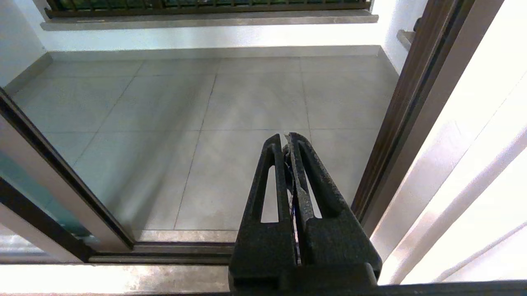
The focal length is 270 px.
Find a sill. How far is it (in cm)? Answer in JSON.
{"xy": [322, 17], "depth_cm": 187.0}
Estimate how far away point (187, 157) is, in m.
1.358
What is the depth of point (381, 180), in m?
0.652
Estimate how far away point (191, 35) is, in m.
1.958
